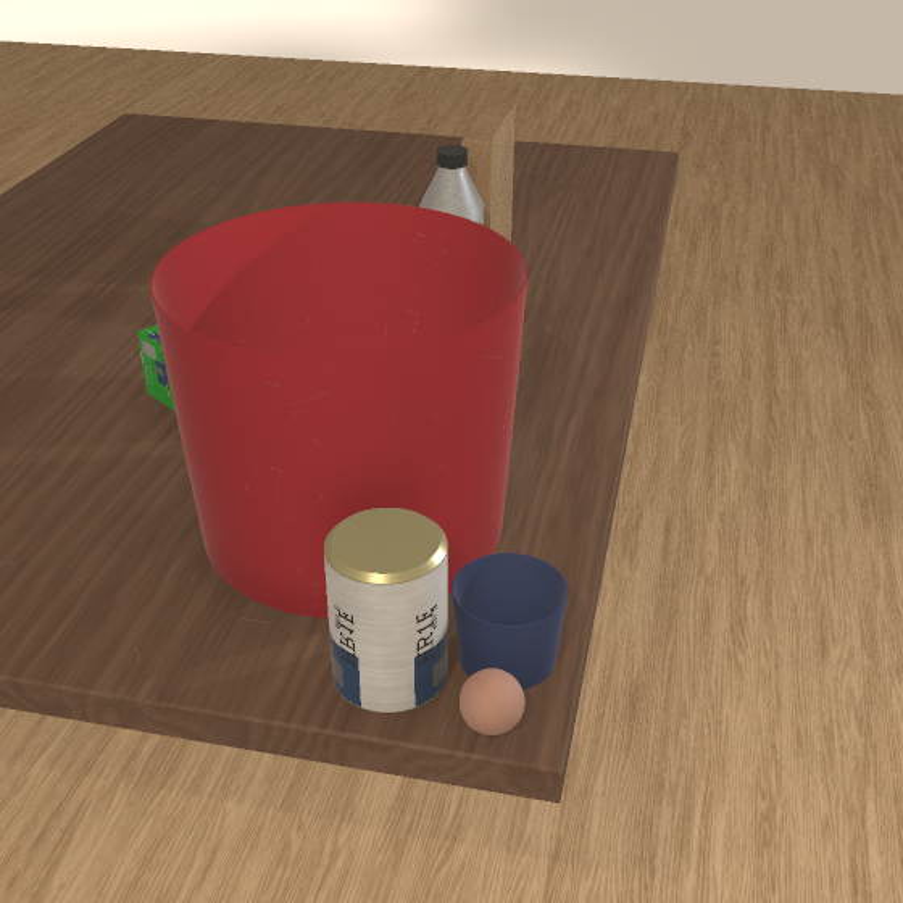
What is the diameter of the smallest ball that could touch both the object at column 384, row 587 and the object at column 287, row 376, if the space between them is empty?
1.7 cm

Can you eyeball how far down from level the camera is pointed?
32 degrees

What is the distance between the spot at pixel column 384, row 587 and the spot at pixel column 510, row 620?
15.2 cm

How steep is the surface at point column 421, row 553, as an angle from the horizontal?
1 degree

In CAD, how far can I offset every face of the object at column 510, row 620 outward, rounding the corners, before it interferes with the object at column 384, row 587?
0.5 cm

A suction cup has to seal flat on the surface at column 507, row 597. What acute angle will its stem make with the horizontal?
5 degrees

